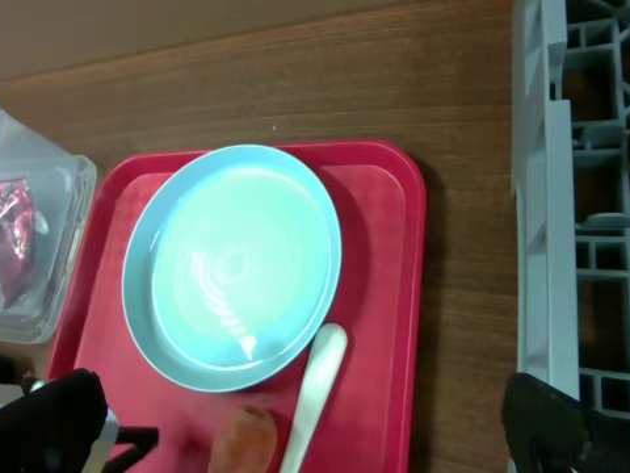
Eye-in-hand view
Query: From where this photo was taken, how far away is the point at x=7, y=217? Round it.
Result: ~40 cm
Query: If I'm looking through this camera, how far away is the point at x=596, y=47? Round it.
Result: ~26 cm
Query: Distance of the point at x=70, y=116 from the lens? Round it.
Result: ~47 cm
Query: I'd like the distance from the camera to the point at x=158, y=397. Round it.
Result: ~32 cm
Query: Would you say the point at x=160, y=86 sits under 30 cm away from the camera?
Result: no
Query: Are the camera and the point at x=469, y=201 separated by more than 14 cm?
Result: yes
